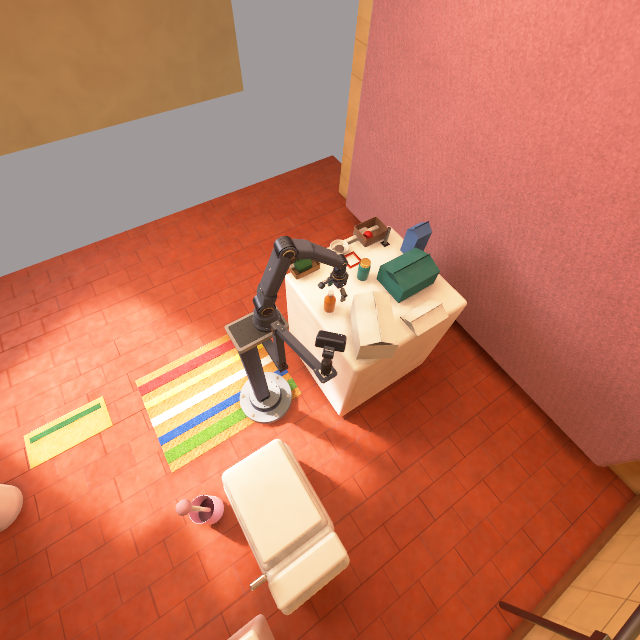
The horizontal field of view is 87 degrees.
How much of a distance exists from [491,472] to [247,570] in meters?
1.614

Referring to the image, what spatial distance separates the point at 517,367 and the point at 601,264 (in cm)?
92.9

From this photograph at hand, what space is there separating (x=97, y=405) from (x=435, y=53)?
295.0 centimetres

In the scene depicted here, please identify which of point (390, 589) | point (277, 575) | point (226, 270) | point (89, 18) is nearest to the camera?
point (277, 575)

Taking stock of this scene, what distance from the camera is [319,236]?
10.545ft

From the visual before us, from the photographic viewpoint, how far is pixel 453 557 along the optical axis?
1965 mm

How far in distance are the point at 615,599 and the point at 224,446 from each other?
2168 mm

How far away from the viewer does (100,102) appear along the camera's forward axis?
3750 millimetres

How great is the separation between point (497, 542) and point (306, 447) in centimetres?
126.5

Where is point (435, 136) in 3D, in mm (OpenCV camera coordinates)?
(680, -1080, 1986)

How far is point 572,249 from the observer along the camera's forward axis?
1.623 metres

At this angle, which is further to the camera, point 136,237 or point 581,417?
point 136,237

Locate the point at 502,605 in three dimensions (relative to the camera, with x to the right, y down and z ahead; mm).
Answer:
(969, 1517, 1793)

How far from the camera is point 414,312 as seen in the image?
177.6 cm

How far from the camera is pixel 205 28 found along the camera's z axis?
12.395ft

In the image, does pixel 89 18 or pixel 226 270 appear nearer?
pixel 226 270

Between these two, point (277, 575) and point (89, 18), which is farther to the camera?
point (89, 18)

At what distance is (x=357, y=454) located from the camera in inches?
87.85

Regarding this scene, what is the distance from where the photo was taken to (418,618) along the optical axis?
1.820m

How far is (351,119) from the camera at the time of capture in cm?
285.4

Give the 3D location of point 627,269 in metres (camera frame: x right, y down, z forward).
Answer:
(1.336, -0.219, 1.467)

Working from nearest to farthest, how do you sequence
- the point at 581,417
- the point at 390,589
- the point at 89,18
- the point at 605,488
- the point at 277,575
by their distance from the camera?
the point at 277,575 → the point at 390,589 → the point at 581,417 → the point at 605,488 → the point at 89,18

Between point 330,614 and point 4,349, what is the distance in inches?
111.82
